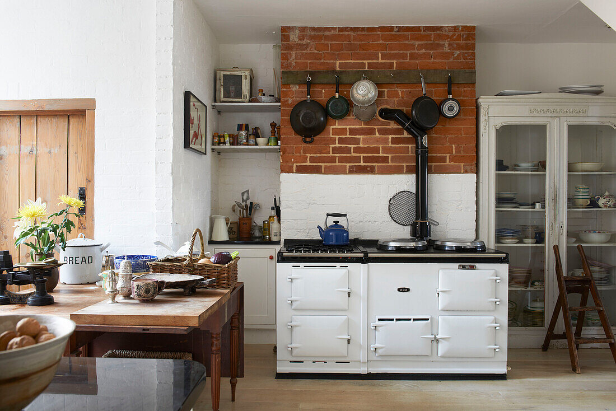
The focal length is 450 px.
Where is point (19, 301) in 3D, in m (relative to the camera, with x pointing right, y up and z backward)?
(-1.40, -0.47, -2.16)

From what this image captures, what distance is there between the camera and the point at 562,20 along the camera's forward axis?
354 cm

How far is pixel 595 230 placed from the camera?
3766 millimetres

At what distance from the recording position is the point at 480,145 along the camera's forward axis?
11.9 feet

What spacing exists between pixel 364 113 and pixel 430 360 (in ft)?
6.26

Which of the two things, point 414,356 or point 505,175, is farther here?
point 505,175

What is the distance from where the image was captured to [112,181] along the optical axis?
3098 mm

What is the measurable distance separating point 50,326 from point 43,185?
271 centimetres

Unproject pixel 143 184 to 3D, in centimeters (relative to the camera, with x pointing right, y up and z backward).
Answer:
(-114, 15, -308)

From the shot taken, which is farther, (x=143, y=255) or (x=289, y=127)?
(x=289, y=127)

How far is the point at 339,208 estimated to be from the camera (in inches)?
143

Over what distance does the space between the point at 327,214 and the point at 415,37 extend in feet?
5.29

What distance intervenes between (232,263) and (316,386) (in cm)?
112

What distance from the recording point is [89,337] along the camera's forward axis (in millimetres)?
2199

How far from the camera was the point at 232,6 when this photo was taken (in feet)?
10.9

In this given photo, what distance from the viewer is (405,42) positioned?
3.62 meters

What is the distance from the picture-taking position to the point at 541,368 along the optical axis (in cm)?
325

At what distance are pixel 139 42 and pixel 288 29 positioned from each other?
3.89 feet

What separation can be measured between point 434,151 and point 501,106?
2.18ft

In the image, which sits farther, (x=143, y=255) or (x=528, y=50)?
(x=528, y=50)

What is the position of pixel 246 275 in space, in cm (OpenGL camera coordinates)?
(-51, -58, -369)
